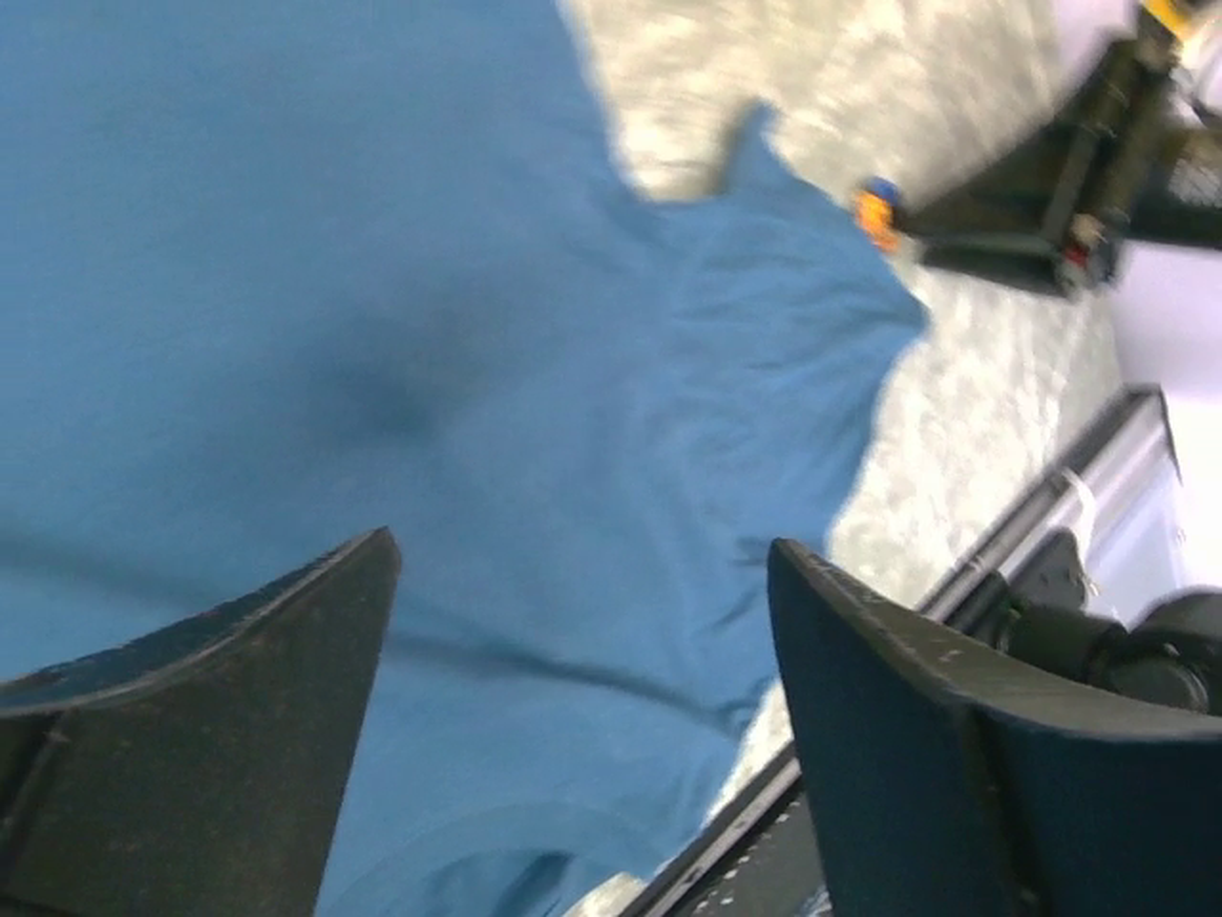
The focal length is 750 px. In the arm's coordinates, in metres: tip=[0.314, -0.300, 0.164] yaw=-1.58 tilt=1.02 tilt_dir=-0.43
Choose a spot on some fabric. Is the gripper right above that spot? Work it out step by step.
Fabric: at (340, 281)
Where the gripper would land: (369, 513)
Offset right in the image: about -0.013 m
Offset up in the image: about 0.082 m
Image right, in the arm's axes = (cos(yaw), sin(yaw)) = (cos(-1.58), sin(-1.58)) = (-0.009, -1.000)
Image up, in the arm's axes = (-sin(yaw), cos(yaw)) = (1.000, -0.009)
Move = offset right * image right + offset up * image up = -0.013 * (-0.009, -1.000) + 0.082 * (1.000, -0.009) = (0.082, 0.012) m
New position = tip + move = (0.314, -0.300) + (0.082, 0.012) = (0.396, -0.288) m
Distance to move = sqrt(0.082^2 + 0.012^2) = 0.083 m
Lined up (within 0.02 m)? 0.083 >= 0.02, so no
